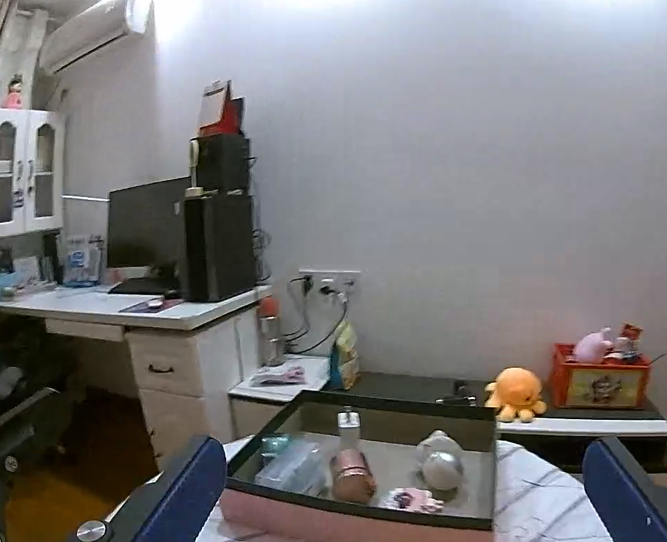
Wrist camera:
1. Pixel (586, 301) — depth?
1.29 metres
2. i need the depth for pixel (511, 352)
1.40 metres
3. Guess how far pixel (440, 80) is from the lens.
1.38 metres
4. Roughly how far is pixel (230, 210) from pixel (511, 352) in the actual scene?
1.11 metres
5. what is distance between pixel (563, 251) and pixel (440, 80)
0.74 metres
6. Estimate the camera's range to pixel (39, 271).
2.08 metres
